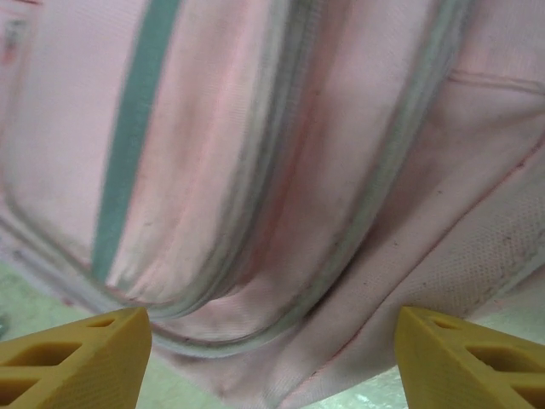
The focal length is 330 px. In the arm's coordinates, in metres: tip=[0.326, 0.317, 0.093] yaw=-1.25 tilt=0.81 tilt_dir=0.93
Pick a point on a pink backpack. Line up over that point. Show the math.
Pink backpack: pixel (379, 183)
Spot straight below the gripper: (305, 320)
Gap right in the picture ≈ 0.028 m
Gap up in the picture ≈ 0.040 m
Picture right, in the arm's axes = (cos(yaw), sin(yaw)) = (cos(-1.25), sin(-1.25)) = (0.315, -0.949)
Picture up, in the arm's axes = (-sin(yaw), cos(yaw)) = (0.949, 0.315)
Move = gap right × picture right + gap up × picture up = 0.028 × (0.315, -0.949) + 0.040 × (0.949, 0.315) = (0.047, -0.014) m
New position = tip + move = (0.326, 0.317) + (0.047, -0.014) = (0.373, 0.303) m
Distance to move = √(0.047² + (-0.014)²) = 0.049 m
Lined up before moving (within 0.02 m)? 0.049 ≥ 0.02, so no
